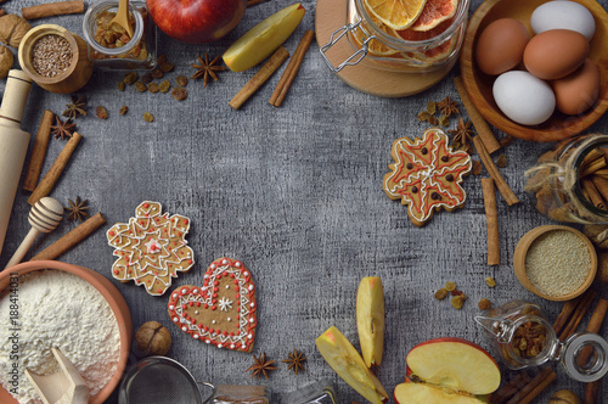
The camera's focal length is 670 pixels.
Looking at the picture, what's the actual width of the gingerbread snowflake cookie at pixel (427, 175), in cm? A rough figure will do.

9 cm

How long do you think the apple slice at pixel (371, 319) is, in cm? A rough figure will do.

8 cm

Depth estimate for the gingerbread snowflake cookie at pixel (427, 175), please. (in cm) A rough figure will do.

60 cm

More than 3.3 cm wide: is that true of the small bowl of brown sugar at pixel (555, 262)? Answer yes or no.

yes

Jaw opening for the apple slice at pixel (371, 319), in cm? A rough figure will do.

2 cm

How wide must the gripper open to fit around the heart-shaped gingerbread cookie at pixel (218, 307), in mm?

79 mm

